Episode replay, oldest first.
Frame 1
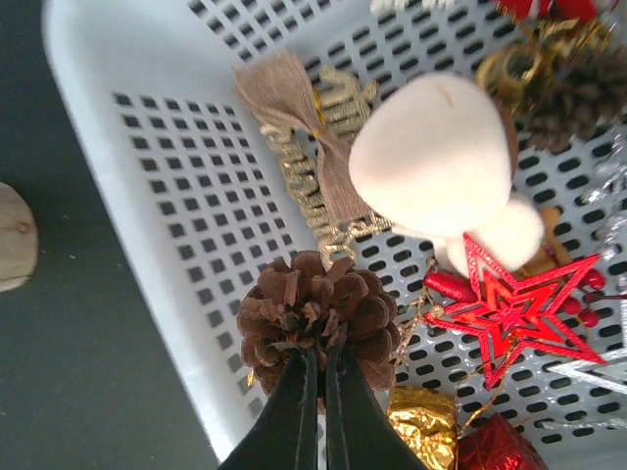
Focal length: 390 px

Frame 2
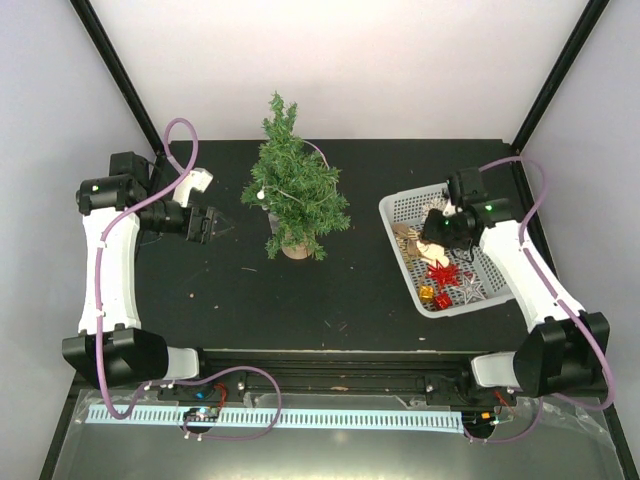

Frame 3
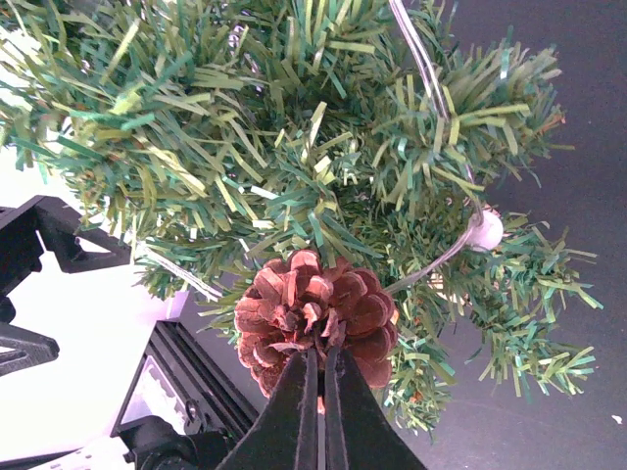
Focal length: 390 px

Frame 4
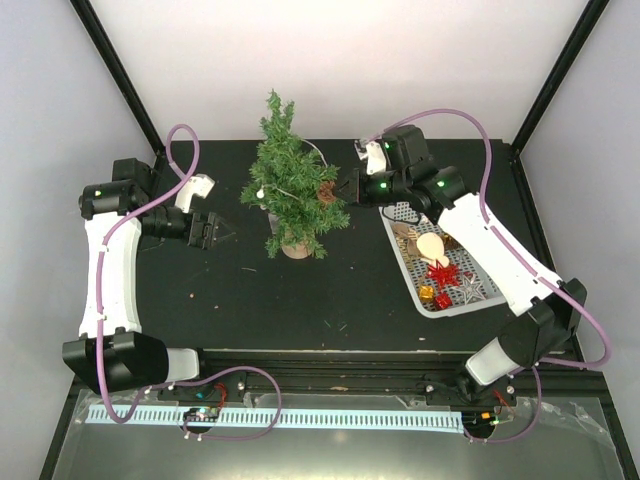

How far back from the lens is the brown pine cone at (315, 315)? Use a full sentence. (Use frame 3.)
The range from the camera to the brown pine cone at (315, 315) is 9.5 centimeters.
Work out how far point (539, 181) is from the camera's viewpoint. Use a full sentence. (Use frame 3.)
Point (539, 181) sits 35.2 centimeters from the camera.
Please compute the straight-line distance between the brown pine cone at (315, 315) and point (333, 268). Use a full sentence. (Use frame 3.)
The distance of the brown pine cone at (315, 315) from point (333, 268) is about 1.6 centimeters.
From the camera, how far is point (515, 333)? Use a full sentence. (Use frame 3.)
The camera's distance to point (515, 333) comes out to 16.7 centimeters.
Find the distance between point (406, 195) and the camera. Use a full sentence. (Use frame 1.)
Seen from the camera, point (406, 195) lies at a depth of 18.8 centimeters.
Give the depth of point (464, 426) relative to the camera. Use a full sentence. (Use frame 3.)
Point (464, 426) has a depth from the camera of 34.5 centimeters.
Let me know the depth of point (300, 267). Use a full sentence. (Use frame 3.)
Looking through the camera, point (300, 267) is about 9.9 centimeters away.
